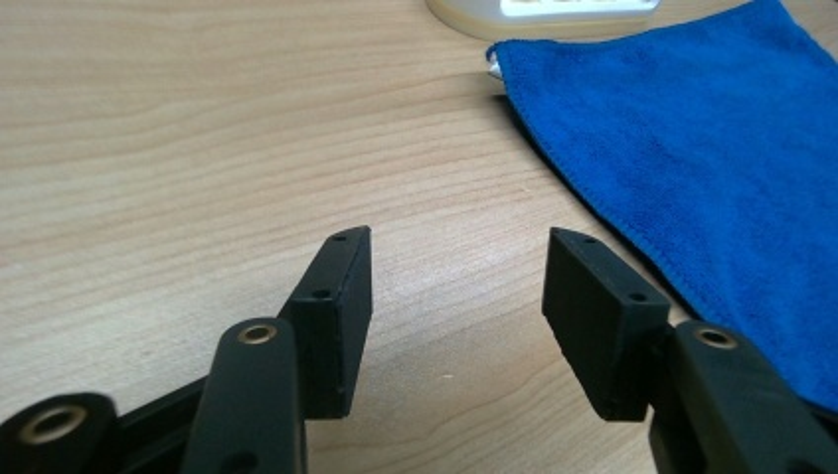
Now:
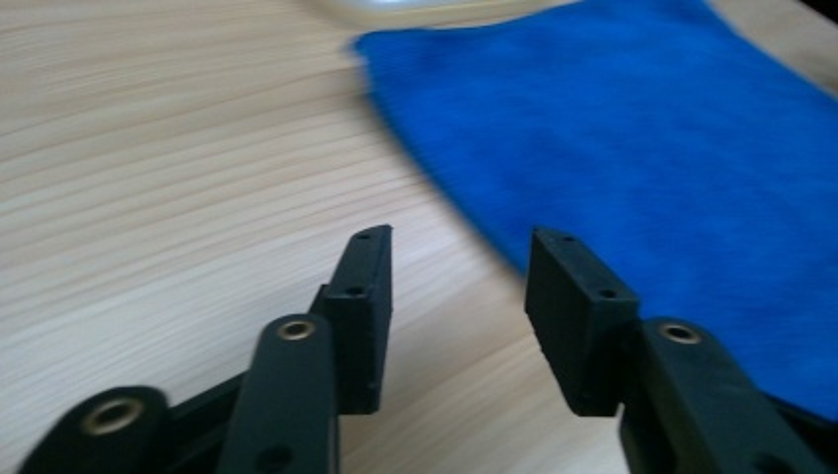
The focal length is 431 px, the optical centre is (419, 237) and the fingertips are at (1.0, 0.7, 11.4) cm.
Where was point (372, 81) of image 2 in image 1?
[507, 84]
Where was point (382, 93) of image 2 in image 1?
[515, 95]
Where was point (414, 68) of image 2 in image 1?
[543, 74]
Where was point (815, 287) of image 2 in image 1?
out of view
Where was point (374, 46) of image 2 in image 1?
[508, 52]
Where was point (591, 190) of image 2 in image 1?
[706, 194]
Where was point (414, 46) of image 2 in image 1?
[543, 55]
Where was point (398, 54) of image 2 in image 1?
[529, 61]
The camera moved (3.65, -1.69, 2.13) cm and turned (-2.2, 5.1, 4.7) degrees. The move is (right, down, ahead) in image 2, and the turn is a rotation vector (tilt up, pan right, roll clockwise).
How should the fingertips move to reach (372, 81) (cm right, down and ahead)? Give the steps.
Same point in image 1: (507, 84)
Lens distortion: small
Corrected for the turn = (507, 84) rotated by (2.2, -5.1, -4.7) degrees = (455, 62)
Disparity in x = 455 - 372 = 83 px
Pixels from centre = 455 - 419 = 36 px
Depth = (focal length × move right - pixels from centre × move ahead) / disparity = (431 × 3.65 - 36 × 2.13) / 83 = (1573.15 - 76.68) / 83 = 1496.47 / 83 = 18.0 cm
Right of the camera = (x - centre x) × depth / focal length = (372 - 419) × 18.0 / 431 = -2.0 cm
Down from the camera = (y - centre y) × depth / focal length = (81 - 237) × 18.0 / 431 = -6.5 cm
Offset = (right, down, depth) - fingertips = (-2.0, -6.5, 18.0) - (1.0, 0.7, 11.4) = (-3.0, -7.2, 6.6) cm
Between the fingers? no
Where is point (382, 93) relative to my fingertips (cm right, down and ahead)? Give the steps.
Same point in image 1: (515, 95)
Lens distortion: small
Corrected for the turn = (515, 95) rotated by (2.2, -5.1, -4.7) degrees = (464, 73)
Disparity in x = 464 - 382 = 82 px
Pixels from centre = 464 - 419 = 45 px
Depth = (focal length × move right - pixels from centre × move ahead) / disparity = (431 × 3.65 - 45 × 2.13) / 82 = (1573.15 - 95.85) / 82 = 1477.3 / 82 = 18.0 cm
Right of the camera = (x - centre x) × depth / focal length = (382 - 419) × 18.0 / 431 = -1.5 cm
Down from the camera = (y - centre y) × depth / focal length = (93 - 237) × 18.0 / 431 = -6.0 cm
Offset = (right, down, depth) - fingertips = (-1.5, -6.0, 18.0) - (1.0, 0.7, 11.4) = (-2.5, -6.7, 6.6) cm
Between the fingers? no
